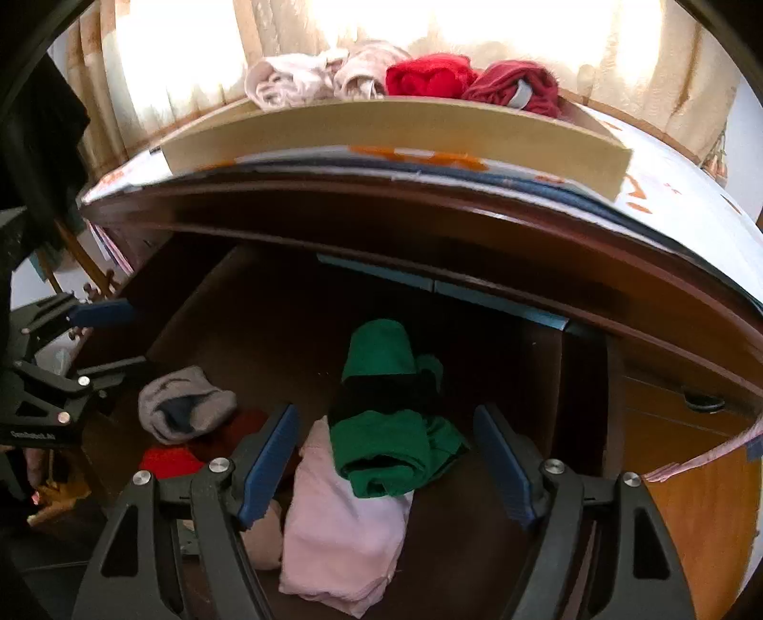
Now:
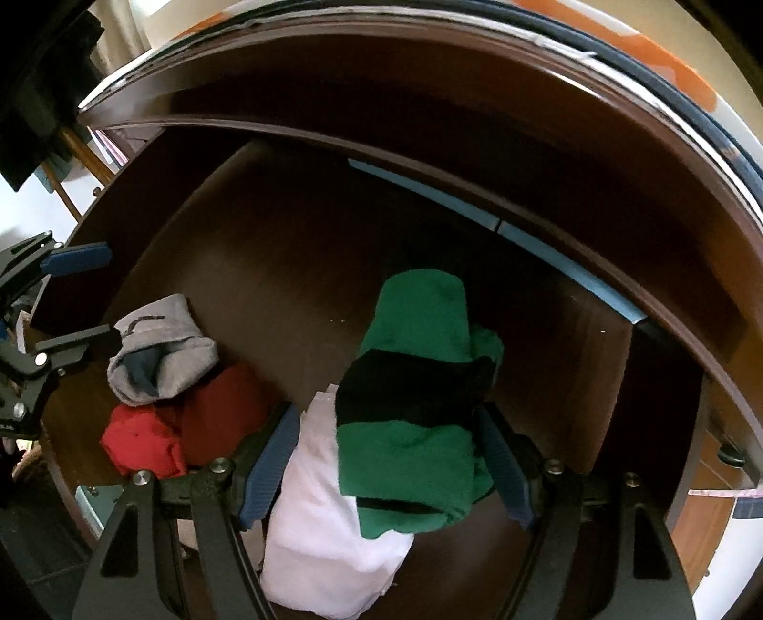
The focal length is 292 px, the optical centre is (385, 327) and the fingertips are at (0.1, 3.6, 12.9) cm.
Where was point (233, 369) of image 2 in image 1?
[249, 412]
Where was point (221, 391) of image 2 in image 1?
[242, 426]
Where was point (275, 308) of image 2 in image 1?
[276, 370]
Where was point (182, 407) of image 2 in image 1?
[211, 442]
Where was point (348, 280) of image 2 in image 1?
[328, 346]
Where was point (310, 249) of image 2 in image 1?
[297, 327]
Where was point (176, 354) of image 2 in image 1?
[203, 403]
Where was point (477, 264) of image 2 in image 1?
[419, 316]
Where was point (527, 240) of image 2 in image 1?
[458, 291]
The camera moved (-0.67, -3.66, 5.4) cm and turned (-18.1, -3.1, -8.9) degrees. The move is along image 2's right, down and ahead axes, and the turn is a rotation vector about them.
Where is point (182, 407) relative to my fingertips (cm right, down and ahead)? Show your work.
Match in image 1: (211, 442)
Lens distortion: too large to triangulate
Estimated depth ≈ 14.4 cm
Right of the camera ≈ -12.5 cm
Down from the camera ≈ 4.9 cm
Offset = (right, down, depth) - fingertips = (-12.5, 4.9, 14.4) - (0.1, 3.6, 12.9) = (-12.6, 1.3, 1.5) cm
Would closing now pinch that exact spot? no
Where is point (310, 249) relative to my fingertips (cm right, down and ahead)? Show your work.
Match in image 1: (297, 327)
Lens distortion: too large to triangulate
Estimated depth ≈ 17.7 cm
Right of the camera ≈ -4.8 cm
Down from the camera ≈ -5.0 cm
Offset = (right, down, depth) - fingertips = (-4.8, -5.0, 17.7) - (0.1, 3.6, 12.9) = (-4.9, -8.6, 4.8) cm
Would closing now pinch that exact spot? no
